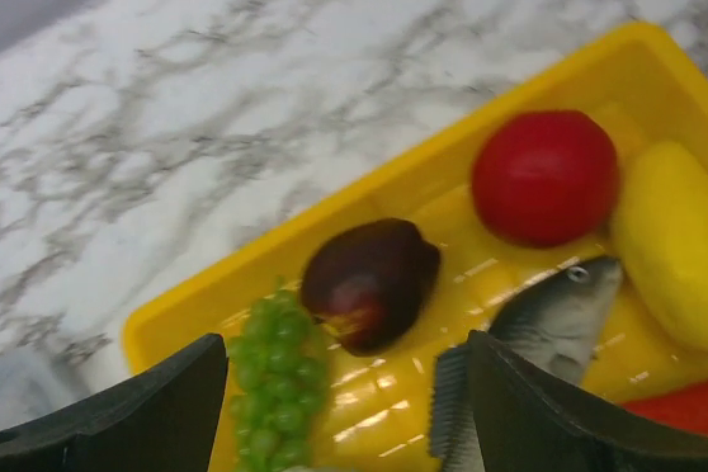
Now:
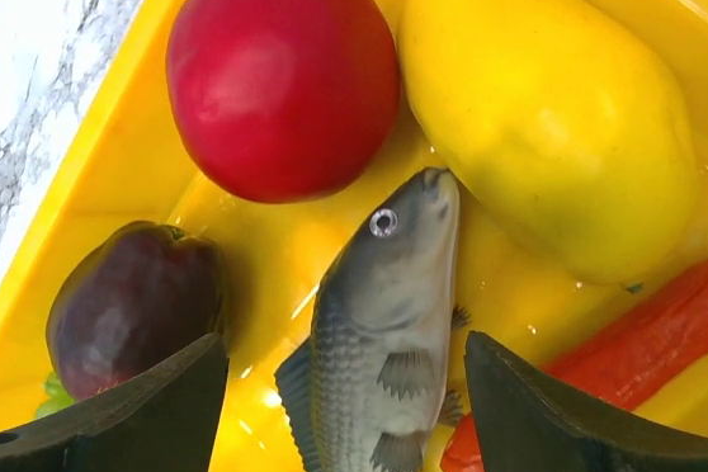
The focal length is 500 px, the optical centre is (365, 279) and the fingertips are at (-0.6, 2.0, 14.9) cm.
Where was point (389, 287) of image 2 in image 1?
[574, 311]
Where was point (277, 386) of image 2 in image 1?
[433, 365]
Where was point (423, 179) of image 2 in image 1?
[607, 258]
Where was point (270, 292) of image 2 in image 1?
[447, 300]
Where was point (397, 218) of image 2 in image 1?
[588, 274]
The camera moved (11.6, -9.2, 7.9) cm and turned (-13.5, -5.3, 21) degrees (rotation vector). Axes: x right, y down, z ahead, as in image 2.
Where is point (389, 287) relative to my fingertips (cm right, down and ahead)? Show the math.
Match in image 1: (574, 311)
Lens distortion: small
With the camera's turn undone = (574, 311) rotated by (13.5, 5.3, -21) degrees = (613, 101)
Disparity in x = 613 − 389 = 224 px
Pixels from centre = 613 − 365 = 248 px
Depth = (focal length × move right − pixels from centre × move ahead) / disparity = (500 × 11.6 − 248 × 7.9) / 224 = (5800 − 1959.2) / 224 = 3840.8 / 224 = 17.1 cm
Right of the camera = (x − centre x) × depth / focal length = (389 − 365) × 17.1 / 500 = 0.8 cm
Down from the camera = (y − centre y) × depth / focal length = (287 − 279) × 17.1 / 500 = 0.3 cm
Offset = (right, down, depth) − fingertips = (0.8, 0.3, 17.1) − (-0.6, 2.0, 14.9) = (1.4, -1.7, 2.2) cm
Is that point where the fingertips would close? no
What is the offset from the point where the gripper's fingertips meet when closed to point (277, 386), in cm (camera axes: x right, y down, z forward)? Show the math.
Match in image 1: (433, 365)
Lens distortion: small
With the camera's turn undone = (433, 365) rotated by (13.5, 5.3, -21) degrees = (485, 210)
Disparity in x = 485 − 277 = 208 px
Pixels from centre = 485 − 365 = 120 px
Depth = (focal length × move right − pixels from centre × move ahead) / disparity = (500 × 11.6 − 120 × 7.9) / 208 = (5800 − 948) / 208 = 4852 / 208 = 23.3 cm
Right of the camera = (x − centre x) × depth / focal length = (277 − 365) × 23.3 / 500 = -4.1 cm
Down from the camera = (y − centre y) × depth / focal length = (386 − 279) × 23.3 / 500 = 5.0 cm
Offset = (right, down, depth) − fingertips = (-4.1, 5.0, 23.3) − (-0.6, 2.0, 14.9) = (-3.5, 3.0, 8.4) cm
Is that point where the fingertips would close? no
